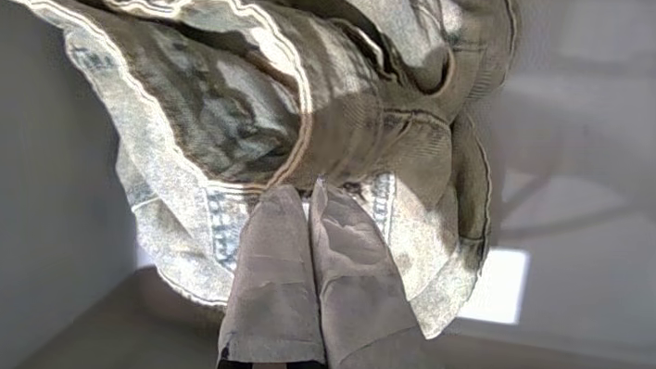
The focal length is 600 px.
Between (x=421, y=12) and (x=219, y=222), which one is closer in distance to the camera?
(x=421, y=12)

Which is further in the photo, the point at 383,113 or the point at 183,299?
the point at 183,299

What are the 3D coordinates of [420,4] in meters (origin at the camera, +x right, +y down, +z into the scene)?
(0.034, -0.067, 0.236)

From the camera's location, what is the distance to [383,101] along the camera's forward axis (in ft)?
0.67

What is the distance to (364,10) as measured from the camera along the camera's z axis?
20.4cm

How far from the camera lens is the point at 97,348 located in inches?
12.60

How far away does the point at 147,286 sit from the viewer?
0.38 metres

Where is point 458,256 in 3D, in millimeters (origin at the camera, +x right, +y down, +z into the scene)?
(67, 38, 321)

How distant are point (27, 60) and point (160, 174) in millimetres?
81

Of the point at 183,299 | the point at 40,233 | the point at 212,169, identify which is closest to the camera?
the point at 212,169

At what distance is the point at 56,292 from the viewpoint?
30.5cm

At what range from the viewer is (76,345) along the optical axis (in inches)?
12.41

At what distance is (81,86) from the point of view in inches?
12.19

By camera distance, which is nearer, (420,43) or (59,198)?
(420,43)

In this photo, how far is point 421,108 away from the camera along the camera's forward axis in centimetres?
24.1

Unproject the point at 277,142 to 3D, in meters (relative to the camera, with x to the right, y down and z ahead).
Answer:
(-0.018, -0.015, 0.213)

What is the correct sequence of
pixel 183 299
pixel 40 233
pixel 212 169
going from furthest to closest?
pixel 183 299
pixel 40 233
pixel 212 169

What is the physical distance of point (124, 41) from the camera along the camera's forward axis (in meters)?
0.19

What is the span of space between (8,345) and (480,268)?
0.25 metres

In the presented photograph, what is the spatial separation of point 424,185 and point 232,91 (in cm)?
9.4

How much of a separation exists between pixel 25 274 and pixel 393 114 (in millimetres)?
195

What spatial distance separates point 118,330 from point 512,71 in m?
0.26

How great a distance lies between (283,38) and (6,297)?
0.637 ft
